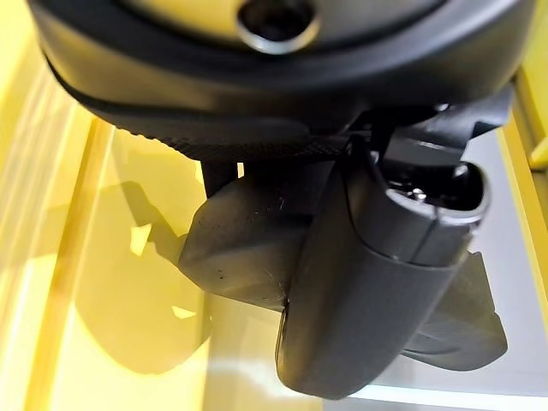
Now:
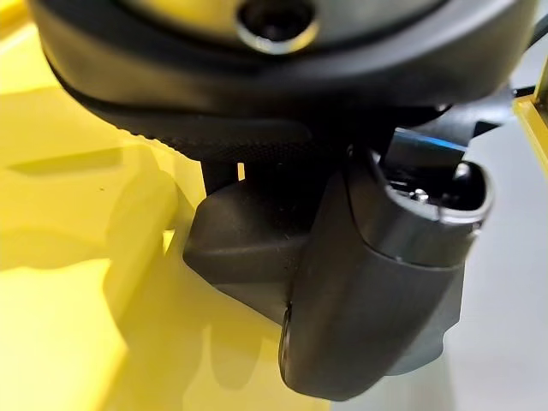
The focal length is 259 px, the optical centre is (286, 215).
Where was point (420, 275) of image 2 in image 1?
on the gripper
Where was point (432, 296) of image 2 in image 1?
on the gripper
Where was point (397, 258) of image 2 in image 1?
on the gripper
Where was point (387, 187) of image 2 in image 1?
on the gripper
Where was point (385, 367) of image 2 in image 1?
on the gripper
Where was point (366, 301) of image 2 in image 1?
on the gripper
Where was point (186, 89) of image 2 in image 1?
on the gripper
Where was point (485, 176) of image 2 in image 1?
on the gripper
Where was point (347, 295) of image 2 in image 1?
on the gripper
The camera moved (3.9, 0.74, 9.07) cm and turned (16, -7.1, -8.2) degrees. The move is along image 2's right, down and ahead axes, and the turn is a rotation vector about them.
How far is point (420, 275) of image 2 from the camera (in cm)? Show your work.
In image 1: it moves with the camera, so can't triangulate
Estimated depth ≈ 5.8 cm
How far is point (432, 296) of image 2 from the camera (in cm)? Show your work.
In image 1: it moves with the camera, so can't triangulate
Estimated depth ≈ 6.2 cm
